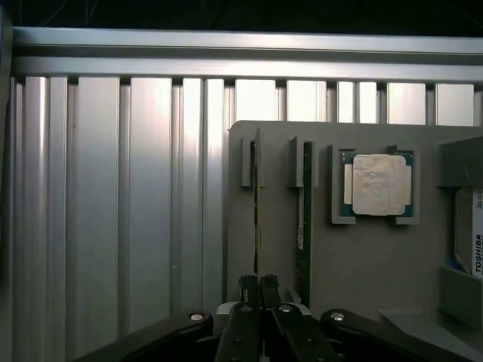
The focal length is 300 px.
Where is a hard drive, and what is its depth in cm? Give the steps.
Location: (472, 242)
Edges: (468, 188), (468, 272)
Span in the image = 272 - 188 = 84 px
Actual span ≈ 5.9 cm
Distance from the camera = focal length × actual span / span in the image = 300 × 5.9 / 84 = 21.1 cm
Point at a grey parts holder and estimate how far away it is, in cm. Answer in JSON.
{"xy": [363, 264], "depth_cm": 22.1}
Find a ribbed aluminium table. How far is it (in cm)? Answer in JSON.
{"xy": [113, 212], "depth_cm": 22.4}
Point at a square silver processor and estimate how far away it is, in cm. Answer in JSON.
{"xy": [375, 185], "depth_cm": 20.9}
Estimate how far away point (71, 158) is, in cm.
22.5
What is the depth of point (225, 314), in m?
0.10
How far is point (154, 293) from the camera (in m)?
0.22
